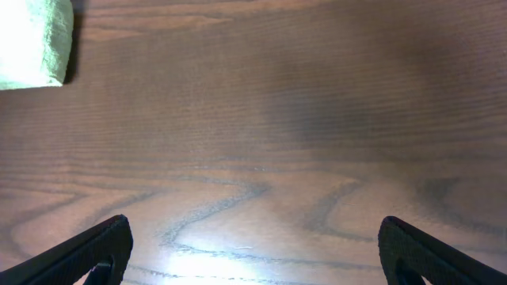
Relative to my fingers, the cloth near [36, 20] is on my left.
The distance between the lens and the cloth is 269 mm.
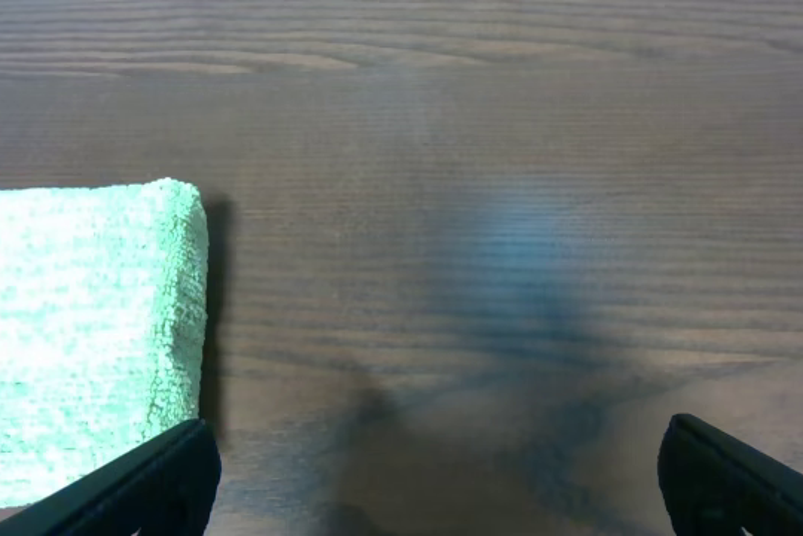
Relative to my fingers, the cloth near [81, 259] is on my left.
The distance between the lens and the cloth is 169 mm.
